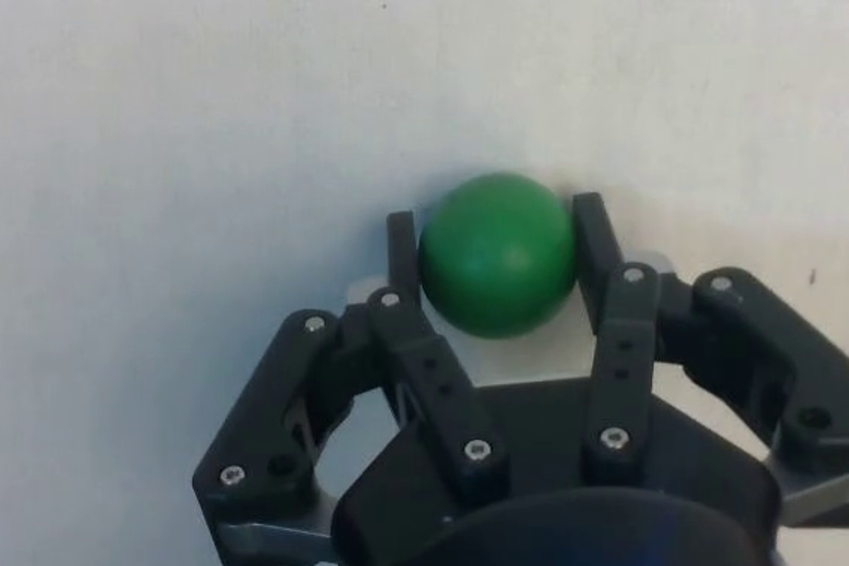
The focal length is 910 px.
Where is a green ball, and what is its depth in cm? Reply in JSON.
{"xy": [498, 252], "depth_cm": 22.9}
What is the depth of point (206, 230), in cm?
27.6
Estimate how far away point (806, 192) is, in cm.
25.5
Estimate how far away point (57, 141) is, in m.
0.264
